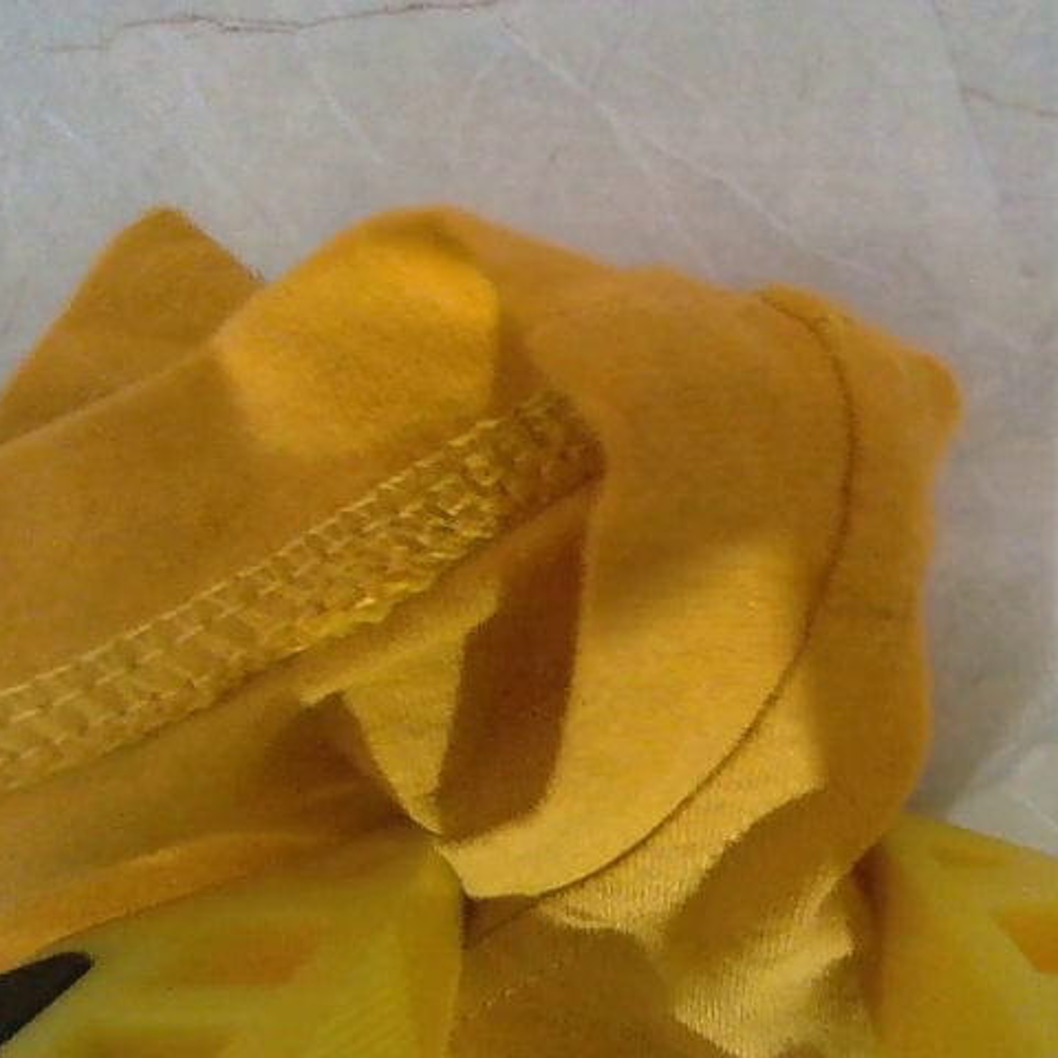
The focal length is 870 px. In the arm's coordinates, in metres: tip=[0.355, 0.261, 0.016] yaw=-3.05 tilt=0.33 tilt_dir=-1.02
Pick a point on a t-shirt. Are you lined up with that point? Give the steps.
T-shirt: at (609, 441)
Where the gripper would land: (656, 858)
Error right in the picture ≈ -0.001 m
Error up in the picture ≈ 0.045 m
Picture right, in the arm's axes = (cos(yaw), sin(yaw)) = (cos(-3.05), sin(-3.05)) = (-0.996, -0.091)
Picture up, in the arm's axes = (-sin(yaw), cos(yaw)) = (0.091, -0.996)
Move = error right * picture right + error up * picture up = -0.001 * (-0.996, -0.091) + 0.045 * (0.091, -0.996) = (0.005, -0.045) m
Target = tip + move = (0.355, 0.261) + (0.005, -0.045) = (0.360, 0.216) m
Distance to move = sqrt(0.005^2 + (-0.045)^2) = 0.045 m
Lined up (within 0.02 m)? 0.045 >= 0.02, so no
